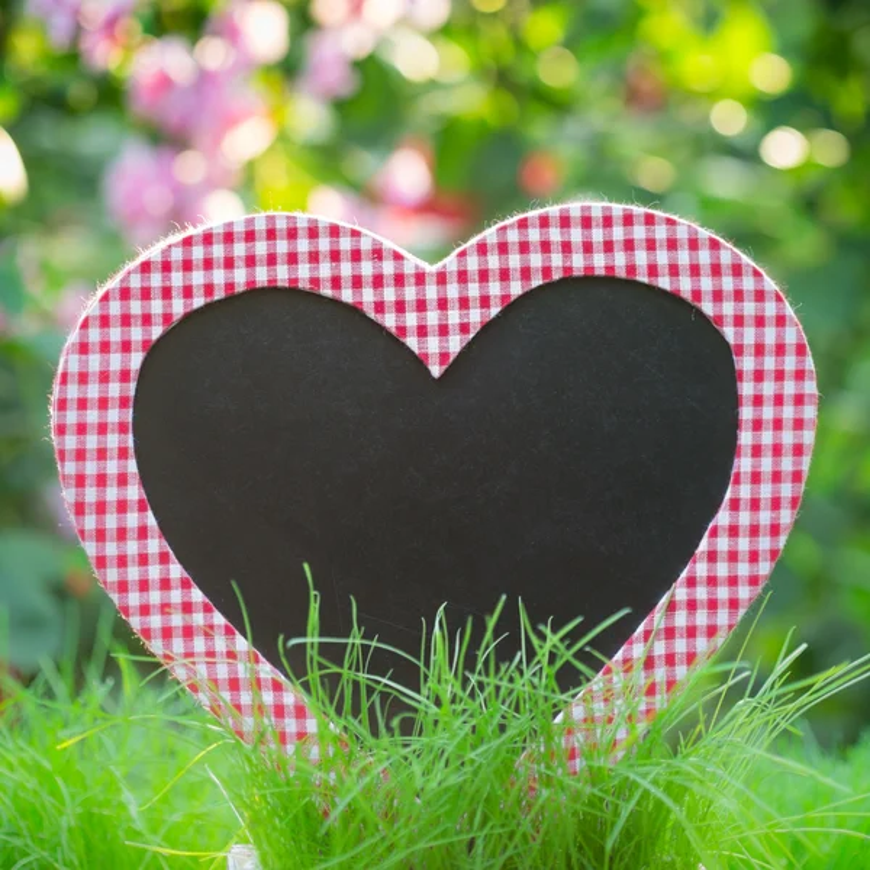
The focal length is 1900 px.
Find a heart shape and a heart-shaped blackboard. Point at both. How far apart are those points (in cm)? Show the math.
Heart shape: at (435, 338), depth ≈ 61.6 cm
Heart-shaped blackboard: at (437, 437), depth ≈ 61.4 cm
Difference in the image plane ≈ 3.2 cm
Depth difference = 61.6 - 61.4 = 0.2 cm
Straight-line distance = √(difference in the image plane² + depth difference²) = √(3.2² + 0.2²) = 3.2 cm
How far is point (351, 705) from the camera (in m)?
0.618
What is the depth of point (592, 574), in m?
0.617
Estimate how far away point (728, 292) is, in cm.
62.1
